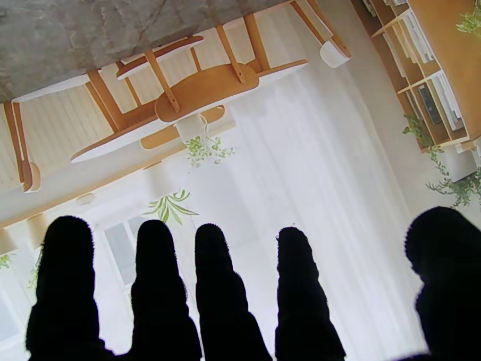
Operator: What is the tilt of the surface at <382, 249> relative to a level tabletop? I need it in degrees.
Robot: 80
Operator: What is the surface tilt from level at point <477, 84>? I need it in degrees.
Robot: 86
